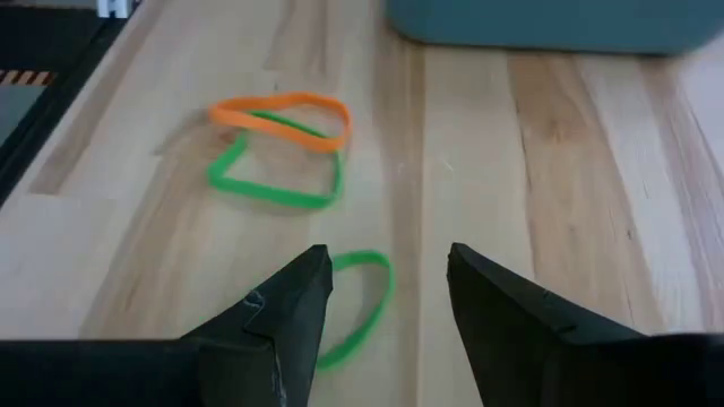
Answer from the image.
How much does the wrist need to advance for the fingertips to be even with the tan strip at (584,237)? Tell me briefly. It's 3.7cm.
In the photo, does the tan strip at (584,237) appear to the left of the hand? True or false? False.
